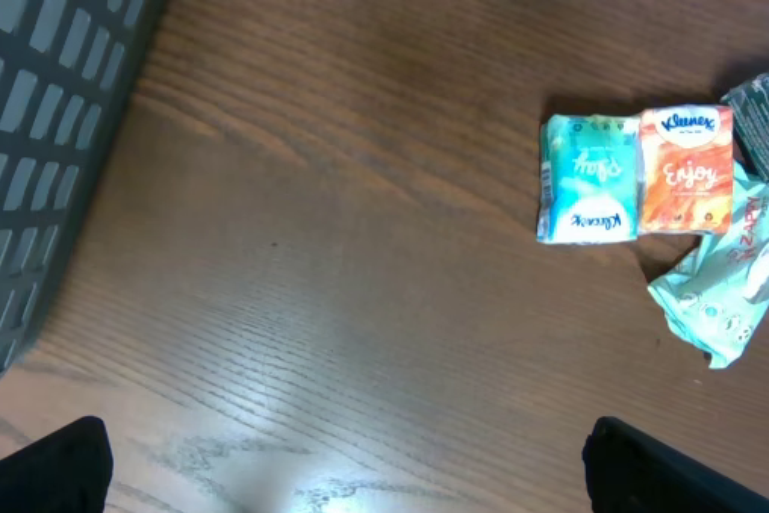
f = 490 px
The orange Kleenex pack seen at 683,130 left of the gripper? nope
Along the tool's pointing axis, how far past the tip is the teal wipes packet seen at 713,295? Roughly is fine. 0.18 m
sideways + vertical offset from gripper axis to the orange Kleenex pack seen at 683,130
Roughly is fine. right: 0.20 m; up: 0.02 m
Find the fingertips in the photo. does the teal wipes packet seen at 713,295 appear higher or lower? higher
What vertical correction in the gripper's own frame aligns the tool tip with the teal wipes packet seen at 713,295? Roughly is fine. down: 0.06 m
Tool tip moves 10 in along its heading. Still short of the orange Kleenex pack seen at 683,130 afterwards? nope
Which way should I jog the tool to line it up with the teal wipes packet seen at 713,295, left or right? right
